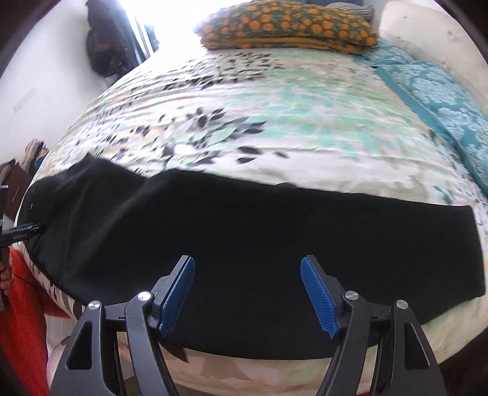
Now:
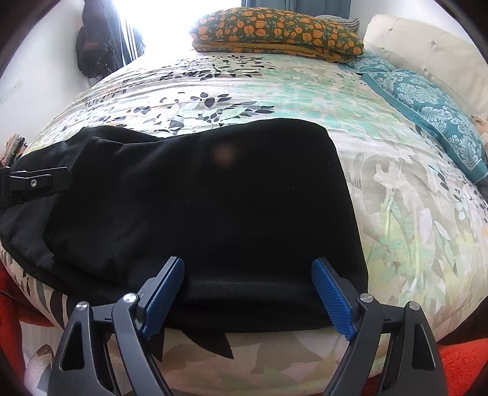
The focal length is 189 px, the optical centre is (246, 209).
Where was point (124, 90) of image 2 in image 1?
[130, 103]
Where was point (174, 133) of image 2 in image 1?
[164, 165]
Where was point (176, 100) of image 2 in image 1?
[173, 119]
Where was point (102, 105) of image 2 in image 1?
[111, 120]
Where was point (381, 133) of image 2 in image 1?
[383, 147]
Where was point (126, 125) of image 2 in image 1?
[127, 150]
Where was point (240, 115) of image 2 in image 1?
[227, 138]
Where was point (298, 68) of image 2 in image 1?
[306, 65]
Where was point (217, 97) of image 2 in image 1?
[211, 113]
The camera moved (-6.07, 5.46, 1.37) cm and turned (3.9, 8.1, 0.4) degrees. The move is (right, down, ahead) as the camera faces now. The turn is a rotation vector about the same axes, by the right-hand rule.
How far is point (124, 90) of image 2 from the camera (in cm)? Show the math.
Same point in image 1: (130, 103)
Lens distortion: too large to triangulate
Depth ~ 40.7 cm
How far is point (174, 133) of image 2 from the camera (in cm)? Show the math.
Same point in image 1: (164, 165)
Lens distortion: too large to triangulate
Depth ~ 22.8 cm
